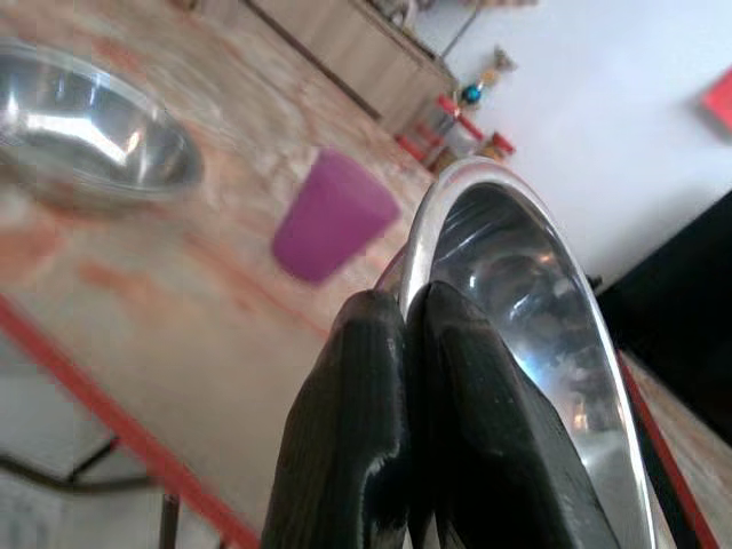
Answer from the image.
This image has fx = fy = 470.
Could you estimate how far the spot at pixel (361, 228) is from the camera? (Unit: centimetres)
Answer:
32.5 centimetres
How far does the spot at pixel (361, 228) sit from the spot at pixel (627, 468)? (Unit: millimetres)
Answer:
209 millimetres
